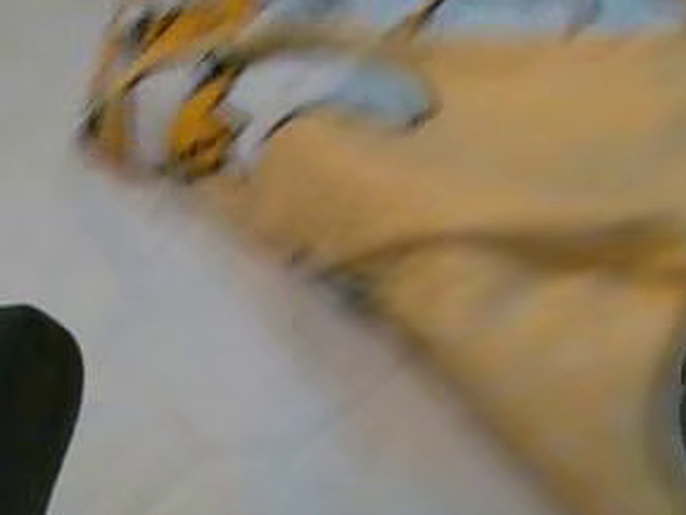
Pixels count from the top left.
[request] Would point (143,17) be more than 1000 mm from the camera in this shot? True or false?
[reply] false
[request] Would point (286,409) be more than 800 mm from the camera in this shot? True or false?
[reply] false
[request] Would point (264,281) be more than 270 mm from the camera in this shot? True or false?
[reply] true
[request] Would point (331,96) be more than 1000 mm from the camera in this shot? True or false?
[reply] false
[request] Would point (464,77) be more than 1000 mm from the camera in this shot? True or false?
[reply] false
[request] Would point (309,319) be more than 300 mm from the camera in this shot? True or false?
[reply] true
